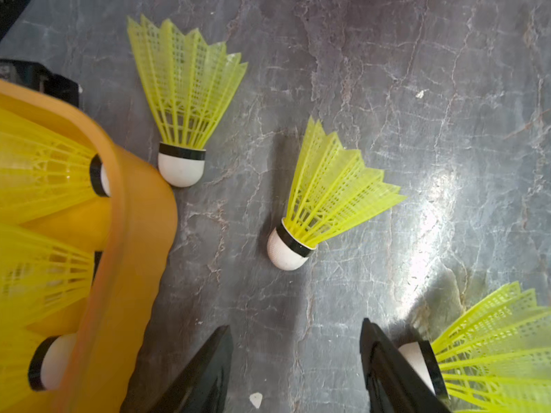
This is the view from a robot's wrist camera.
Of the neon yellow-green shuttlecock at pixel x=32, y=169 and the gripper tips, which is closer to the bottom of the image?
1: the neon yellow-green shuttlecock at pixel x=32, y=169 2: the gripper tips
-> 2
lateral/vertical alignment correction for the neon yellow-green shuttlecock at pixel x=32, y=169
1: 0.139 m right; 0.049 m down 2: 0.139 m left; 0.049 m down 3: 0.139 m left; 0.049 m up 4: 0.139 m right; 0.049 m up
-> 3
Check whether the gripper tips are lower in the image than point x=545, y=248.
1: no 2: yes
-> 2
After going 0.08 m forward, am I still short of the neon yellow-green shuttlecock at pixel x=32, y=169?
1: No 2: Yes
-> 1
